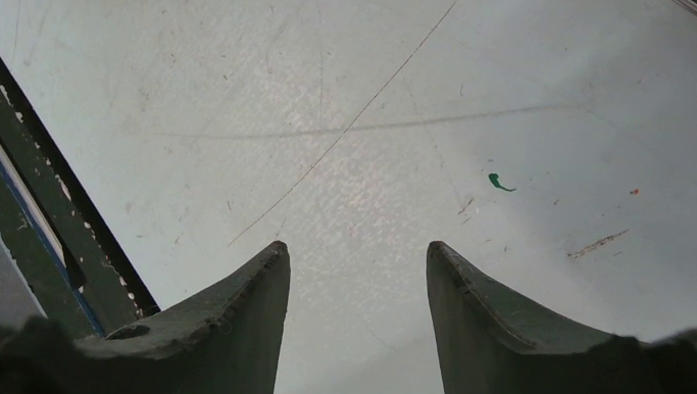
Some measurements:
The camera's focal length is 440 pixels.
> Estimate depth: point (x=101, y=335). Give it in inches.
14.3 inches
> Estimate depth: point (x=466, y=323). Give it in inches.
3.6 inches
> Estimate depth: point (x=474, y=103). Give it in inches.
7.5 inches
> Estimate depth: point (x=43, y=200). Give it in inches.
14.6 inches
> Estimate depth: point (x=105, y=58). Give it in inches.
11.8 inches
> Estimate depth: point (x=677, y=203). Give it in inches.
6.3 inches
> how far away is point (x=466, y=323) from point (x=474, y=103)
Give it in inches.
4.8 inches
